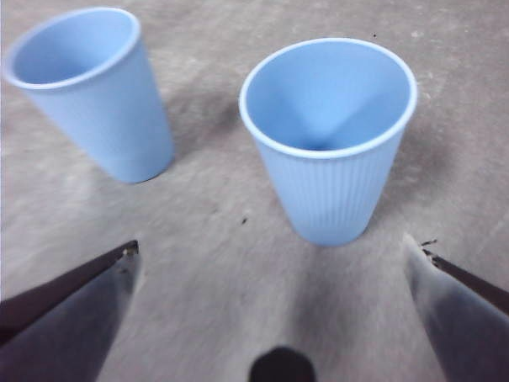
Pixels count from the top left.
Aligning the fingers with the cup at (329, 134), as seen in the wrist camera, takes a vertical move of 1.0 centimetres up.
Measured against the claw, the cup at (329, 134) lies right.
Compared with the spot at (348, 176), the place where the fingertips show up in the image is lower.
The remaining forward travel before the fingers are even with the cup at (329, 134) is 12.7 centimetres.
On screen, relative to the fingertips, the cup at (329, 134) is higher.
